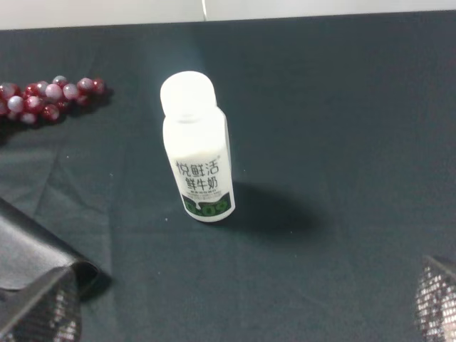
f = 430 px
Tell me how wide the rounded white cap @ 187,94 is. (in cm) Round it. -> About 4 cm
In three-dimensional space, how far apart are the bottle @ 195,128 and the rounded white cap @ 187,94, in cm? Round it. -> About 3 cm
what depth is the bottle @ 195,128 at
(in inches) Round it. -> About 13 in
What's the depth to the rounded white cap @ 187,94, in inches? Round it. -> About 13 in
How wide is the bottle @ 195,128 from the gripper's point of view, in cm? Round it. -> About 5 cm
